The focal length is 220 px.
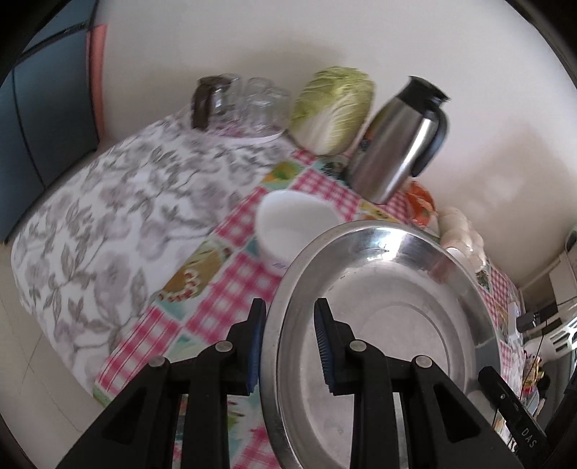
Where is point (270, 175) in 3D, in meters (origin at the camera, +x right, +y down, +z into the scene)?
(-0.031, -0.130, 0.383)

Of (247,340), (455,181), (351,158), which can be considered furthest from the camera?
(455,181)

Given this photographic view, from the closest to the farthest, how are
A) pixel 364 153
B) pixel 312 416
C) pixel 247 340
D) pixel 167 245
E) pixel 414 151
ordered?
pixel 247 340 < pixel 312 416 < pixel 167 245 < pixel 414 151 < pixel 364 153

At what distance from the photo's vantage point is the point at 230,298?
0.250 m

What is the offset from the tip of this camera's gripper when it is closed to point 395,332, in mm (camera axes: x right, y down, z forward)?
(84, 30, 18)

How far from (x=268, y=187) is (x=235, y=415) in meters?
0.336

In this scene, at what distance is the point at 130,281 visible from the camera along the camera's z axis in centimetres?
22.0

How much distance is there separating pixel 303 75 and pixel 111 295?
62.3 cm

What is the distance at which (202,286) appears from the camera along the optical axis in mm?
248

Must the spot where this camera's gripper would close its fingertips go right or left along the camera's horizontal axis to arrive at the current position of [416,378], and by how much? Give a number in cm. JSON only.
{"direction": "right", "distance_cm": 4.3}

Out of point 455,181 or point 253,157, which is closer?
point 253,157

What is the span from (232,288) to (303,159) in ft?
1.045

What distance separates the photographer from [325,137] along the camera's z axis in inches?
15.61

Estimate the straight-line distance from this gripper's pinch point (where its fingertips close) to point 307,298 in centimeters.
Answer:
1.8

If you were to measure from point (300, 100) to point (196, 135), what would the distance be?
0.750ft

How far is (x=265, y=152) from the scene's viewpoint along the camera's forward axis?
42.4cm

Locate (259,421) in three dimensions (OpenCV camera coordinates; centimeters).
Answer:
(-2.9, 18.0, 17.9)

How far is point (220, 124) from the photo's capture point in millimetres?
438

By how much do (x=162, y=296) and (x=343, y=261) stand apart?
0.204 meters

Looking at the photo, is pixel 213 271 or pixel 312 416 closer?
pixel 312 416

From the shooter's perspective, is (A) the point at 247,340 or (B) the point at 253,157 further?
(B) the point at 253,157

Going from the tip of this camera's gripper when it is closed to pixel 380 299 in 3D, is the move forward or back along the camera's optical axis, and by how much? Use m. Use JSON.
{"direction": "forward", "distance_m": 0.028}

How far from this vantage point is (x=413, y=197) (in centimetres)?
43.6

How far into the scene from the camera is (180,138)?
0.388 metres

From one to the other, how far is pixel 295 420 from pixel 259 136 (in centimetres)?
47.8

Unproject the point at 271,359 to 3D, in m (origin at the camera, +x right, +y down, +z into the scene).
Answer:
(-0.007, 0.049, 0.089)

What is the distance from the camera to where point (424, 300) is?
0.166 m
